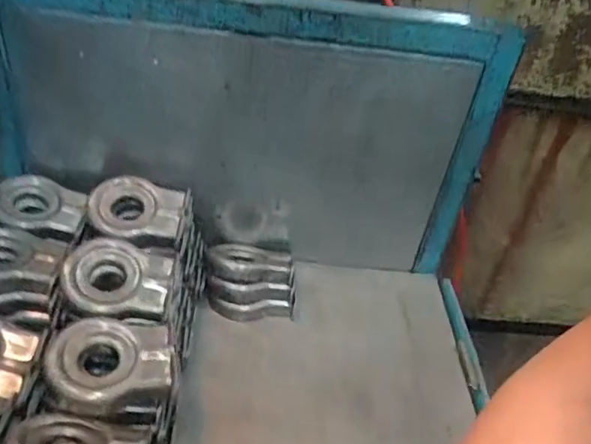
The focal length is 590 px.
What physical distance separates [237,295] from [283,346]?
93mm

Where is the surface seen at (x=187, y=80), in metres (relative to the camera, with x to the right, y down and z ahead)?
(-0.129, -0.169, 0.703)

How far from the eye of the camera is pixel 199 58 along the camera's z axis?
674 mm

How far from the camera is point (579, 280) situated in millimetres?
1182

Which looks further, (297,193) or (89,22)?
(297,193)

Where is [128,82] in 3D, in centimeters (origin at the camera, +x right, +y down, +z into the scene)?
(-20.2, -16.9, 70.9)

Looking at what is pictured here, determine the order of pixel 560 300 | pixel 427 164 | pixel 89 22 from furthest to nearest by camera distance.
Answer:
pixel 560 300, pixel 427 164, pixel 89 22

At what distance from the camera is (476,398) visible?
2.475 feet

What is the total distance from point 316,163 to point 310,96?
0.13 meters

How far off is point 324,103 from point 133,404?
42.4cm

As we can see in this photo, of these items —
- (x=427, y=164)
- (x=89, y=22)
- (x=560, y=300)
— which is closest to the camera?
(x=89, y=22)

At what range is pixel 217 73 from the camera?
0.70 m

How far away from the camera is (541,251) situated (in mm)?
1127

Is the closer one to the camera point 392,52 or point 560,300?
point 392,52

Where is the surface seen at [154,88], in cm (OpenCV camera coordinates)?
(-17.2, -16.3, 71.5)

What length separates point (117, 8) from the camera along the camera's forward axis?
0.61 meters

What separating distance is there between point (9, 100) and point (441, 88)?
537mm

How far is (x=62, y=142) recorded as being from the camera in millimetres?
801

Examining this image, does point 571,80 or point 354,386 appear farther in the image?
point 571,80

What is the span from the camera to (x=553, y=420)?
320mm

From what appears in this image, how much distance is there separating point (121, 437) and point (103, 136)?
1.348 feet

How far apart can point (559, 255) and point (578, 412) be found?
897mm

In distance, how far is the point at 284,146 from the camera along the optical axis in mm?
819
